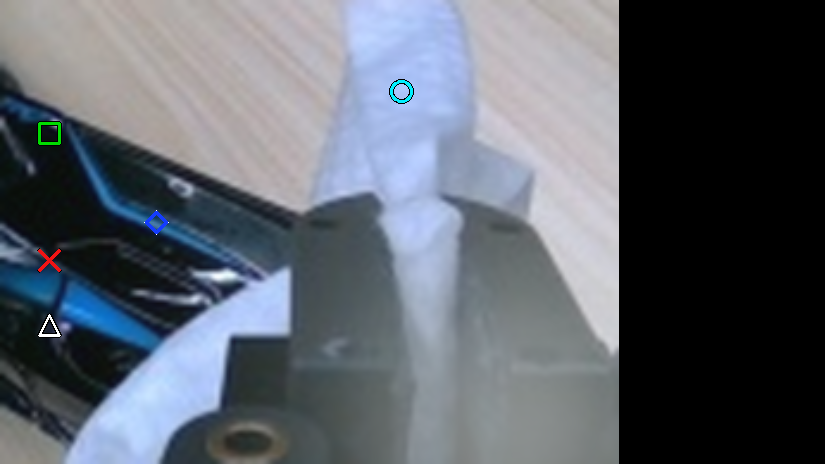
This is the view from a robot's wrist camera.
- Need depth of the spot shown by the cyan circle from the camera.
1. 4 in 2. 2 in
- 1
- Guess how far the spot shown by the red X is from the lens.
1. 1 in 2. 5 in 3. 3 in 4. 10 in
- 2
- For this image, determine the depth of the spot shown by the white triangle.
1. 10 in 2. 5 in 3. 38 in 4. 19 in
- 2
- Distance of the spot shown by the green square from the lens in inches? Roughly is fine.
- 5 in
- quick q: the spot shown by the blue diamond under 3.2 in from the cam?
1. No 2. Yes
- 1
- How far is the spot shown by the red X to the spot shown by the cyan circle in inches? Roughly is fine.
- 2 in
